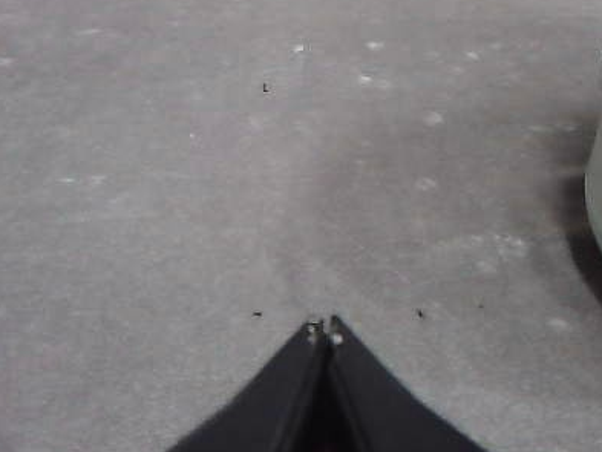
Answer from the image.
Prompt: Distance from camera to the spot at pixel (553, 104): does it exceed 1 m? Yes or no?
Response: No

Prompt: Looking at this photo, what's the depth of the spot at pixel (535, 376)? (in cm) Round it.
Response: 28 cm

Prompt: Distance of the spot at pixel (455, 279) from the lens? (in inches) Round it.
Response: 13 in

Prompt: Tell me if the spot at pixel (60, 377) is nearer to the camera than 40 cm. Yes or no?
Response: Yes

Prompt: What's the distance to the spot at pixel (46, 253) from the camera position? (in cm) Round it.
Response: 35 cm

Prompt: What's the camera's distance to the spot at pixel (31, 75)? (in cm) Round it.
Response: 54 cm

